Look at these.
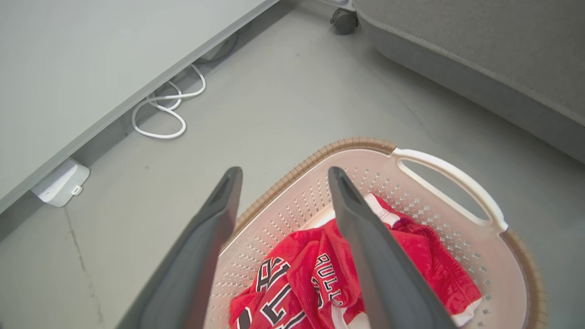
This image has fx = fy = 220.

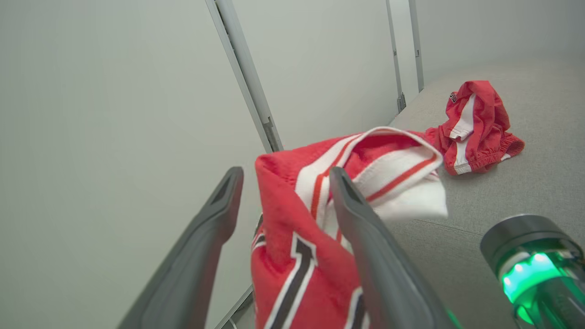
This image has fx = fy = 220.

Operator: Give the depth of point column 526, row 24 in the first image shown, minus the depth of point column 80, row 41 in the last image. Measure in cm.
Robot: -14.0 cm
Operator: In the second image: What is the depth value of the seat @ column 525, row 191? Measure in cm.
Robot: 32.1 cm
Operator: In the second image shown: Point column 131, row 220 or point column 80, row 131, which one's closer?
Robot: Point column 80, row 131
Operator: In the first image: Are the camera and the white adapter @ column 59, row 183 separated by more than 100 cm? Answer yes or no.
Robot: No
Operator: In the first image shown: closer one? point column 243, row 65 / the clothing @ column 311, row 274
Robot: The clothing @ column 311, row 274
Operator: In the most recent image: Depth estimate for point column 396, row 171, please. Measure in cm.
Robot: 12.7 cm
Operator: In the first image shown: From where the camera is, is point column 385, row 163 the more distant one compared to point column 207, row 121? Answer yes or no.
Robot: No
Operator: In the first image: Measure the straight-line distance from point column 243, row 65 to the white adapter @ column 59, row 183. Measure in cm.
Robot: 47.2 cm
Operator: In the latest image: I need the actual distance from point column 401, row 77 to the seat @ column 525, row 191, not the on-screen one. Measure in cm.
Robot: 125.6 cm
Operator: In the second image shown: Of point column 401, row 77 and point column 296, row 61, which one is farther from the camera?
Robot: Point column 401, row 77
